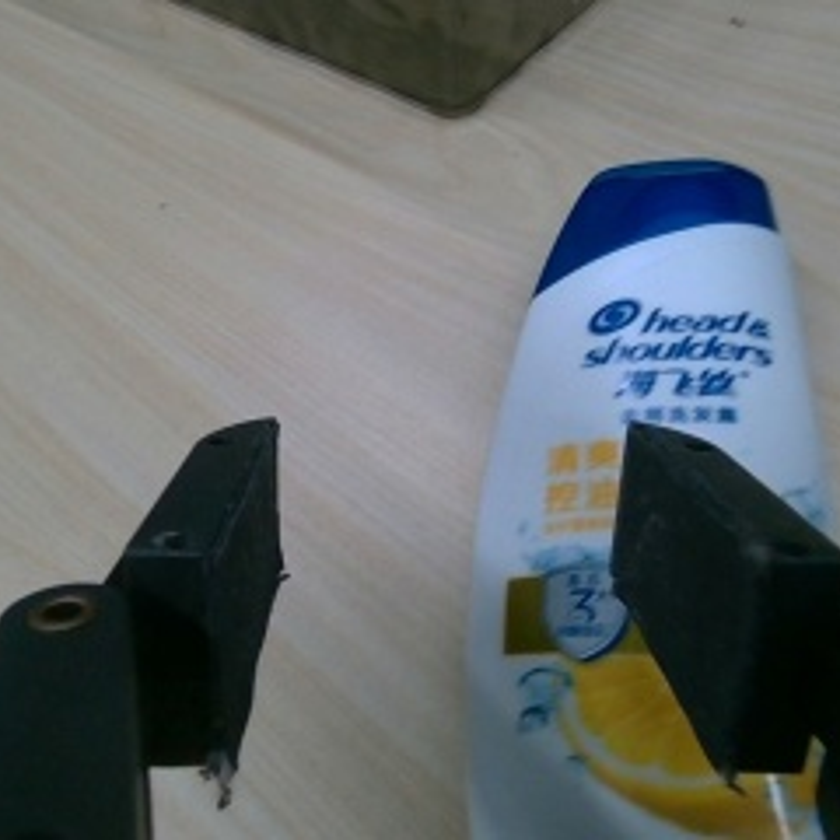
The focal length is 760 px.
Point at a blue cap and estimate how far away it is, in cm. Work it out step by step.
Position in the image: (649, 201)
Edges: (558, 235), (761, 181)
Apparent size = √((761 − 558)² + (235 − 181)²) = 210 px
True size ≈ 4.4 cm
Distance = focal length × true size / apparent size = 760 × 4.4 / 210 = 15.9 cm
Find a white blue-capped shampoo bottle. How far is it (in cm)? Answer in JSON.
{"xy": [659, 341], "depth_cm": 13.8}
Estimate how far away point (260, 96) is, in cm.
25.4
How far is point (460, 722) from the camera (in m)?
0.143
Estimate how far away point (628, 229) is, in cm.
15.6
